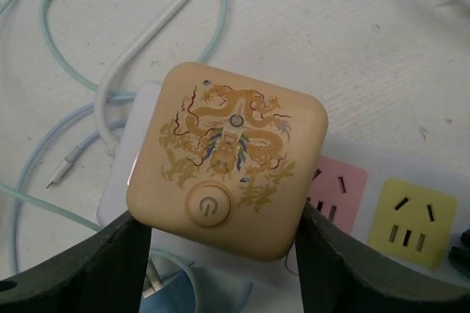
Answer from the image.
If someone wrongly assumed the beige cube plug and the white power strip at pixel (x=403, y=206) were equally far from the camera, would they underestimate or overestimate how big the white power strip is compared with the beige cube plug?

underestimate

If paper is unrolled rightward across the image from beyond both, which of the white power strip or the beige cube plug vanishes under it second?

the white power strip

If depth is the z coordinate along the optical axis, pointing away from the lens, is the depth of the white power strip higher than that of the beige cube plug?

yes

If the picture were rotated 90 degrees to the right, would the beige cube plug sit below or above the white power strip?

above

